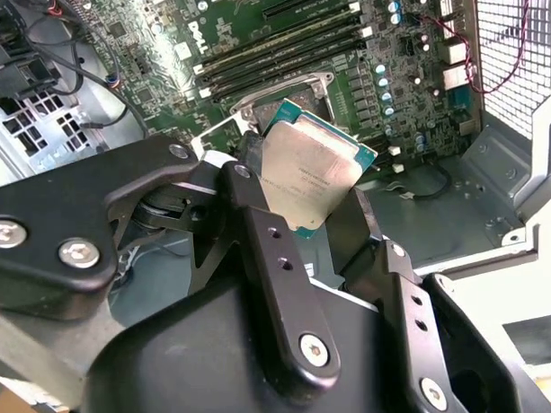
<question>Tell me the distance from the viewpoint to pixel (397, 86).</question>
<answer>about 32.6 centimetres</answer>
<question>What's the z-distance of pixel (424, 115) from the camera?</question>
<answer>about 34.1 centimetres</answer>
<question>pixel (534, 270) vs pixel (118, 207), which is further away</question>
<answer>pixel (534, 270)</answer>
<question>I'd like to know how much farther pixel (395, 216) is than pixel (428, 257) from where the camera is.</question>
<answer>about 6.6 centimetres</answer>
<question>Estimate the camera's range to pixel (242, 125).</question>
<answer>about 33.9 centimetres</answer>
